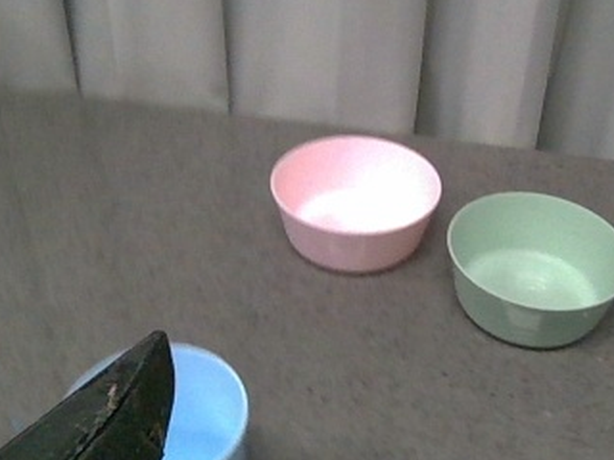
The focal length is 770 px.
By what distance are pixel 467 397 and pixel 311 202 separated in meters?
0.205

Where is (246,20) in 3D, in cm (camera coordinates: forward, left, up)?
(67.4, 5.2, 18.5)

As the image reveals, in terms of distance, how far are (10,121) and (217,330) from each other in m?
0.311

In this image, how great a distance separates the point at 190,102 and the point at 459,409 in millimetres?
409

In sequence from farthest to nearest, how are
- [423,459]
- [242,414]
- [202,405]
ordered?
1. [423,459]
2. [202,405]
3. [242,414]

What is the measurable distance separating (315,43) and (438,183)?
0.195 meters

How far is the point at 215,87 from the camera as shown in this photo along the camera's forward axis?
2.326 feet

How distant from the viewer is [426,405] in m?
0.438

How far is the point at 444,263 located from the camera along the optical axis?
538 mm

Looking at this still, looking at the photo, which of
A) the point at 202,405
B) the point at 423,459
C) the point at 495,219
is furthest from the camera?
the point at 495,219

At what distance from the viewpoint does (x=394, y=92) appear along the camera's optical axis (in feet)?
2.195

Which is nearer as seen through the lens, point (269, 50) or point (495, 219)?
point (495, 219)

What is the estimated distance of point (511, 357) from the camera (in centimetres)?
46.7

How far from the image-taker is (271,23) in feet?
2.185

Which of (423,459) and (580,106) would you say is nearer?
(423,459)

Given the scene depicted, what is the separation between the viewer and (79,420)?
85mm

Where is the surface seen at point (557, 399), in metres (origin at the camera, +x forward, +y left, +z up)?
(0.441, -0.148, -0.100)

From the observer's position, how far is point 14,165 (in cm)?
62.3

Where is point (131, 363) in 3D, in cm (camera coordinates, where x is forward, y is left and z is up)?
(9.4, 2.0, -1.6)

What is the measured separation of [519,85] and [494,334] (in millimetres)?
259

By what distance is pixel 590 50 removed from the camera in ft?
2.076

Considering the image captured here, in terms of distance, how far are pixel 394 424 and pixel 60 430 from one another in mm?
363

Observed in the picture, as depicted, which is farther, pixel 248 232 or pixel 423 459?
pixel 248 232
